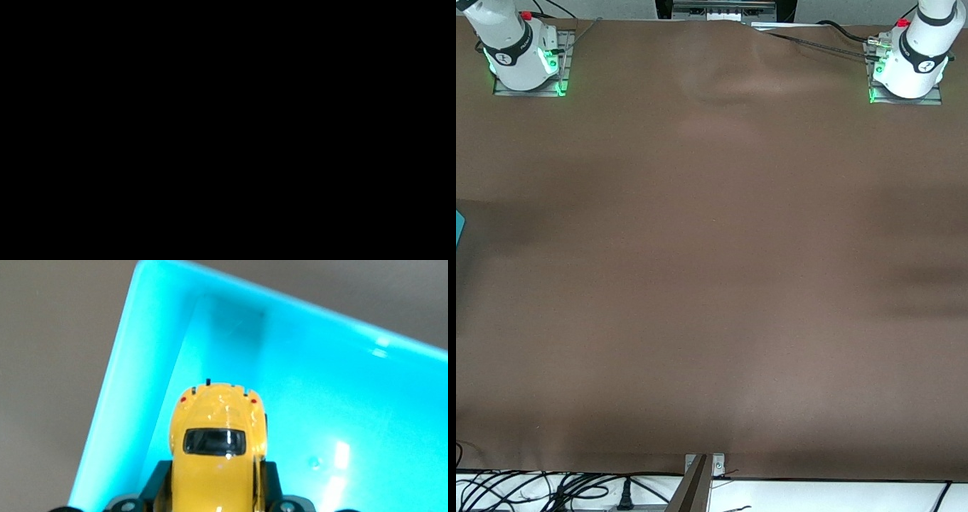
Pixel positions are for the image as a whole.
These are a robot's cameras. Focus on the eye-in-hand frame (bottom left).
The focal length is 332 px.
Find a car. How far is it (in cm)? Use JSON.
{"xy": [217, 484], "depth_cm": 13.8}
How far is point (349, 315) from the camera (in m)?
0.28
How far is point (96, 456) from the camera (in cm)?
23.2
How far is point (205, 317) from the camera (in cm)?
29.8
